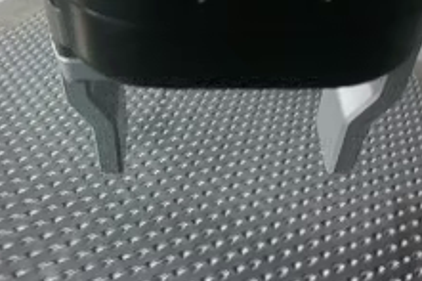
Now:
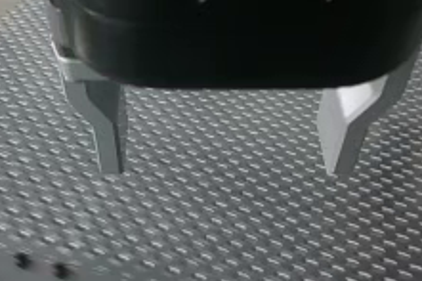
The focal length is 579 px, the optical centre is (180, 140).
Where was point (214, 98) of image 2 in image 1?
[191, 175]
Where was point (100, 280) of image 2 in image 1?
out of view
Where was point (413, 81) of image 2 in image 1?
out of view
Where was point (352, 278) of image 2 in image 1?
out of view
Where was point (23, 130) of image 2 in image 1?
out of view
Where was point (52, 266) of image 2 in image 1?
out of view
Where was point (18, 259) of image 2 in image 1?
out of view
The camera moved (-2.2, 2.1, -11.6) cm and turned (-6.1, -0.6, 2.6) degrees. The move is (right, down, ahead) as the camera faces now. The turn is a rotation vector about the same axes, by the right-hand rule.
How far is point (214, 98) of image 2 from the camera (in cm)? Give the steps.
In image 1: (191, 175)
Lens distortion: small
Corrected for the turn = (191, 175) rotated by (6.1, 0.6, -2.6) degrees = (197, 113)
Parallax in x = 197 - 214 = -17 px
Pixels from centre = 197 - 180 = 17 px
Depth = (focal length × move right - pixels from centre × move ahead) / parallax = (579 × (-2.2) - 17 × (-11.6)) / (-17) = (-1273.8 - (-197.2)) / (-17) = -1076.6 / (-17) = 63.3 cm
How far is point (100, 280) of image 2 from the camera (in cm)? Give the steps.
In image 1: out of view, so can't triangulate
Depth by eye ≈ 41.9 cm
